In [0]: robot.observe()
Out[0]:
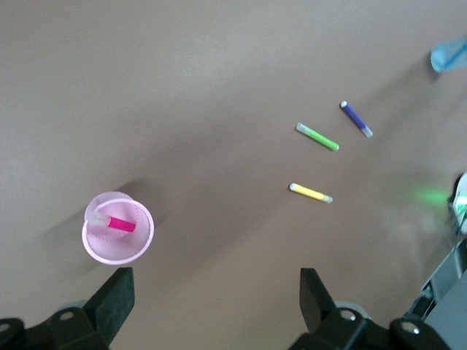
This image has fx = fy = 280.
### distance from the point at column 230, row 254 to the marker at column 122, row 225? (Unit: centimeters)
23.8 cm

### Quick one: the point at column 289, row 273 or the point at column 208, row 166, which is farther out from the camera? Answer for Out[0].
the point at column 289, row 273

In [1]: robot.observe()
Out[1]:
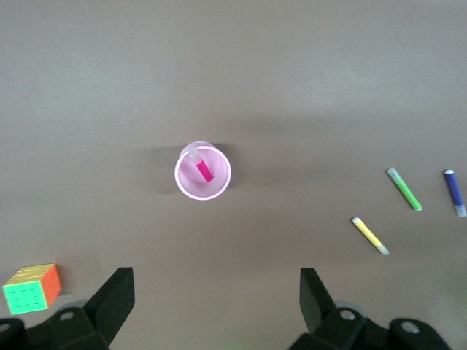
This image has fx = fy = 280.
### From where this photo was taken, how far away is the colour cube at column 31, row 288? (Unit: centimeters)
49.8 cm

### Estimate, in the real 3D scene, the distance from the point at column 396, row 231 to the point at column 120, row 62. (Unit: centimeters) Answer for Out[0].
86.0 cm

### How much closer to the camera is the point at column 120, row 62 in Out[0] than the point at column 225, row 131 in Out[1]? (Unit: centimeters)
9.9 cm

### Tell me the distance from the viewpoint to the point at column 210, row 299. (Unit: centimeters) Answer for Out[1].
63.0 cm

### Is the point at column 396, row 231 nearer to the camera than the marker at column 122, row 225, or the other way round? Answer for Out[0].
the marker at column 122, row 225

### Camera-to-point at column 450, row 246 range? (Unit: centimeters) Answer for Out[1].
70.9 cm

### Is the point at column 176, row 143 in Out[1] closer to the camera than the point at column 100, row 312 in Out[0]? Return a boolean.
false

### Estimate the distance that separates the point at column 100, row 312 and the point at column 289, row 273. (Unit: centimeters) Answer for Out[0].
59.7 cm

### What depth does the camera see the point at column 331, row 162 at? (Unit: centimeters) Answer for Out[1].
59.9 cm

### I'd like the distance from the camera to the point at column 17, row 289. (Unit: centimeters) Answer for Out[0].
40.8 cm

